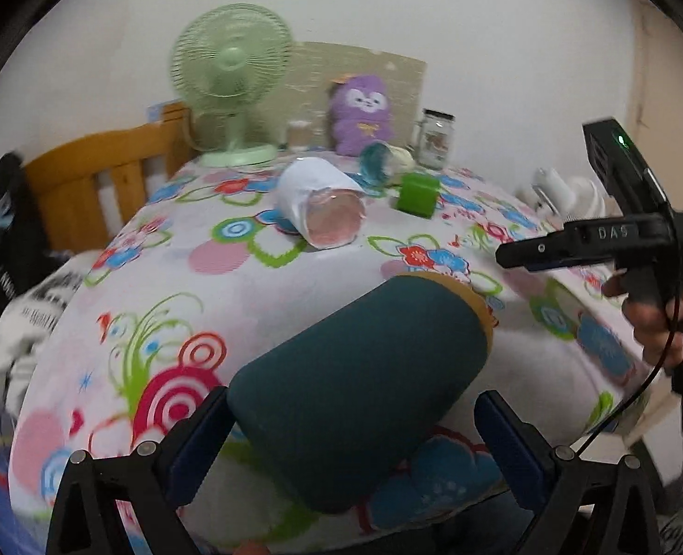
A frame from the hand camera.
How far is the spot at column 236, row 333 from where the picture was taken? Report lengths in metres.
Roughly 0.165 metres from the viewpoint.
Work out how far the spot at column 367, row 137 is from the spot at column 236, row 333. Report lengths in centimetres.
About 55.4 centimetres, straight-line.
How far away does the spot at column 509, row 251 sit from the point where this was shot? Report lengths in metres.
The camera is 0.178 metres from the spot at column 509, row 251.
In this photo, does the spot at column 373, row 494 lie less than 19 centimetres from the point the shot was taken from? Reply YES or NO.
YES
